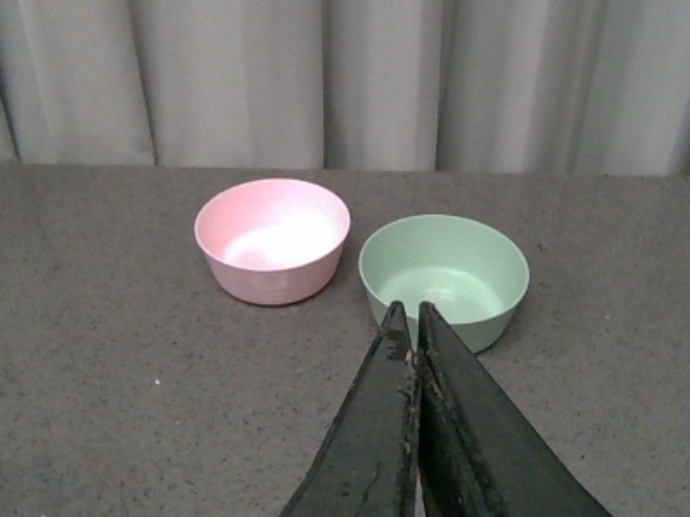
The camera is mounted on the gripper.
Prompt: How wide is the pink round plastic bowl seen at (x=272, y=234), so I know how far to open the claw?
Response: 11.9 cm

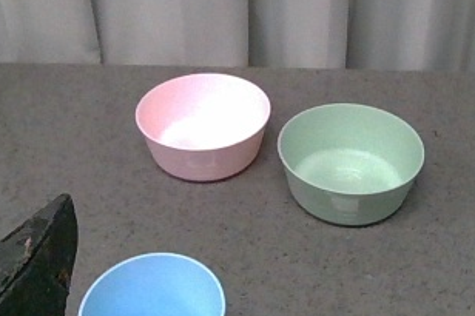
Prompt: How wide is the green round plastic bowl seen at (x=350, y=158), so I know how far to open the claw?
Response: 11.3 cm

